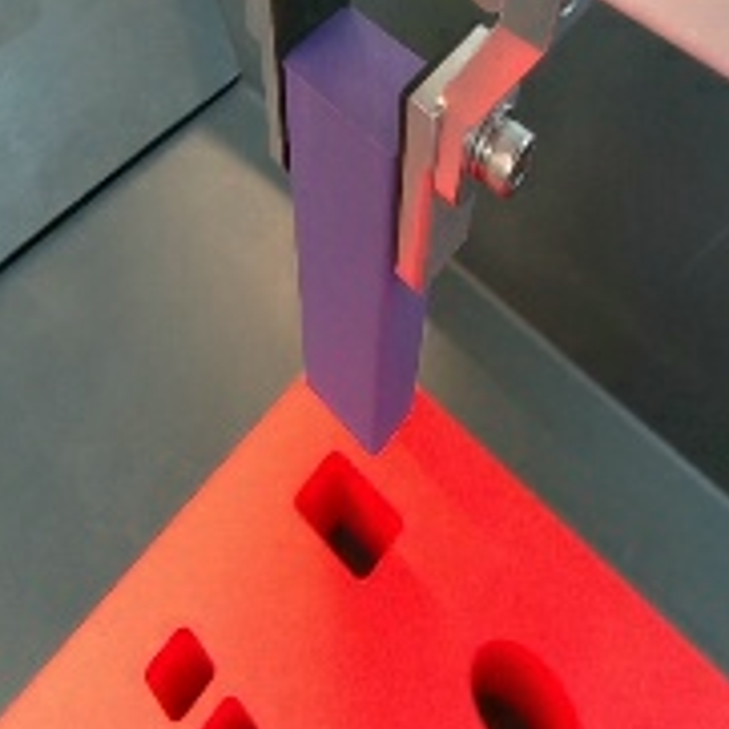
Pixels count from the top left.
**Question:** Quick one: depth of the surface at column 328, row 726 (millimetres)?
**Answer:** approx. 202 millimetres

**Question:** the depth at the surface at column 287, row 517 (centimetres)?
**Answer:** approx. 23.3 centimetres

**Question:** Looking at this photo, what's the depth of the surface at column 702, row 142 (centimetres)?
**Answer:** approx. 24.7 centimetres

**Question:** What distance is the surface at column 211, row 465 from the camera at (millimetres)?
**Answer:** approx. 299 millimetres

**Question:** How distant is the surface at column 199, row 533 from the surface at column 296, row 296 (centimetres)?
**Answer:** approx. 13.7 centimetres

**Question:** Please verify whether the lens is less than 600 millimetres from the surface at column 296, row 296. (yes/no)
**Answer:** yes

